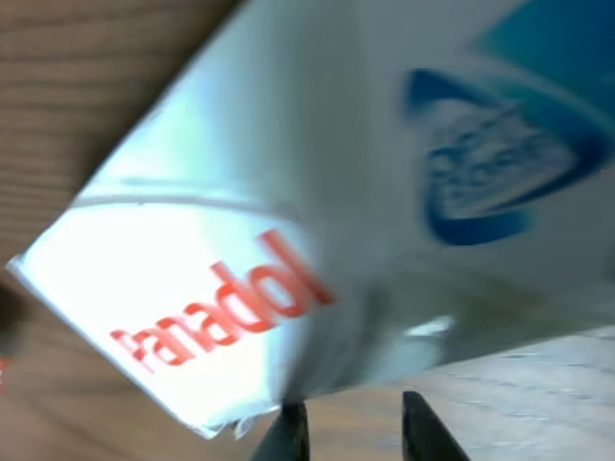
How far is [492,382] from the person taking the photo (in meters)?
0.097

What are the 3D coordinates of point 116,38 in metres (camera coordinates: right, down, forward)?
(-0.029, -0.030, 0.083)

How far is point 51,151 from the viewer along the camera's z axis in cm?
10.6

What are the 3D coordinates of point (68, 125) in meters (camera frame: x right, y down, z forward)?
(-0.044, -0.019, 0.099)

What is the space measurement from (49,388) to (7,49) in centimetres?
13.7

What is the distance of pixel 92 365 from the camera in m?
0.163

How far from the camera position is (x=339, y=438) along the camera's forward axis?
5.26 inches

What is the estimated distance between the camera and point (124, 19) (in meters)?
0.080

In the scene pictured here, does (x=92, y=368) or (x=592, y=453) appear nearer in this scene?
(x=592, y=453)

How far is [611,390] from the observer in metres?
0.087

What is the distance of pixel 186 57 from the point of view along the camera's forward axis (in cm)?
8.0

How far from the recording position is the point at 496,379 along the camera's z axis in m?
0.096

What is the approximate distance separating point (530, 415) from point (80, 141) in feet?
0.337

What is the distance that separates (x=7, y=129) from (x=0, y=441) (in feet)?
0.723

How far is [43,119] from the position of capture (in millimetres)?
101

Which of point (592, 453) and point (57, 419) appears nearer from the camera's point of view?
point (592, 453)

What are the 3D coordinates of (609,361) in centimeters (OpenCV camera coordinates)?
(5.2, 2.2, 8.3)

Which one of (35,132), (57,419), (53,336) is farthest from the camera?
(57,419)

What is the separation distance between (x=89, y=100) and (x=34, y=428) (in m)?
0.192

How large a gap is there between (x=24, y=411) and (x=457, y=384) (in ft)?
0.628

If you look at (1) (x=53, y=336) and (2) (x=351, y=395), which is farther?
(1) (x=53, y=336)

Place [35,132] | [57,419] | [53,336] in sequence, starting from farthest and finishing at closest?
1. [57,419]
2. [53,336]
3. [35,132]

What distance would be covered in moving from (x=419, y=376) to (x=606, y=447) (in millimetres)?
39
